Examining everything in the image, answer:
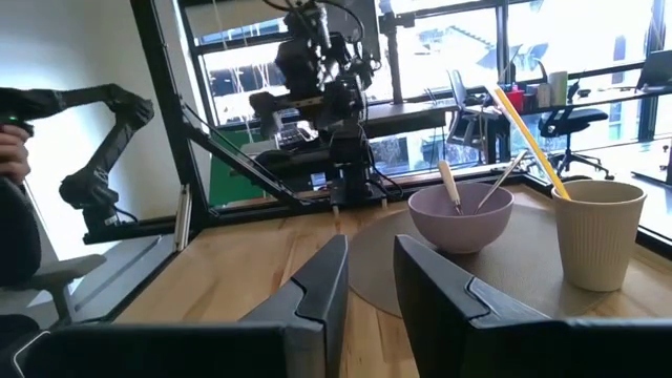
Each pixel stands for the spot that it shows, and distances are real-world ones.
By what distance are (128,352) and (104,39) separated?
11.682 feet

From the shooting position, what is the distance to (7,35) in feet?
7.012

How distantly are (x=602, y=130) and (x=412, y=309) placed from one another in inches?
176.04

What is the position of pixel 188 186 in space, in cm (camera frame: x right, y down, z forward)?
(-33.0, -0.8, 73.3)

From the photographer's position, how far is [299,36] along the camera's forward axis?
0.516m

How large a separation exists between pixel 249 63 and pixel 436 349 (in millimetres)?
3420

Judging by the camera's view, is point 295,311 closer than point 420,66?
Yes

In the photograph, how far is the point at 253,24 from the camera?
9.911ft

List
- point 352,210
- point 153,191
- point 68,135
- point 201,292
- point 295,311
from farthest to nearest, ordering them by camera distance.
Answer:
point 153,191 > point 68,135 > point 352,210 > point 201,292 > point 295,311

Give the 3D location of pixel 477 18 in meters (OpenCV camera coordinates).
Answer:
(1.258, -1.591, 3.141)

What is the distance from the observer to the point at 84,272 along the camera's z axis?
0.838m

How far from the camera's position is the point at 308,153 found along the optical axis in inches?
42.58

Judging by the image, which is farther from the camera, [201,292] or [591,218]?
[201,292]

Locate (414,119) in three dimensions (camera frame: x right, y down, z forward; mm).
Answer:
(245, -238, 1151)

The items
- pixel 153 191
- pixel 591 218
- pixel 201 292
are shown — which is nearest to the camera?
pixel 591 218

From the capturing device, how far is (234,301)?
46.8 cm

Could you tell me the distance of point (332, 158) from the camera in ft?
2.399

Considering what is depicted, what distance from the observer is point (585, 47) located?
3183mm

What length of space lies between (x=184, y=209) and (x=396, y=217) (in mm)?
423

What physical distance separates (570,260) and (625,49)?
3946 millimetres

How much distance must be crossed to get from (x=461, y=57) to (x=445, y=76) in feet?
0.737

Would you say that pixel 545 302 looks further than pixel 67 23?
No

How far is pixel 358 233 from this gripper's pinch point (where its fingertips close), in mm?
518

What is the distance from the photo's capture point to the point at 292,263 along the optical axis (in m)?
0.552

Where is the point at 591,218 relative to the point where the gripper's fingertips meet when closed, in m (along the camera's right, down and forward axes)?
(0.243, 0.011, 0.234)

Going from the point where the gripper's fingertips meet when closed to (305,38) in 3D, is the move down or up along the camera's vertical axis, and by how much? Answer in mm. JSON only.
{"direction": "up", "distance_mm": 246}

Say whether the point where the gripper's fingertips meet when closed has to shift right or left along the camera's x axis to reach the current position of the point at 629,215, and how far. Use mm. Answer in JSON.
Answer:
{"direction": "right", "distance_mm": 274}
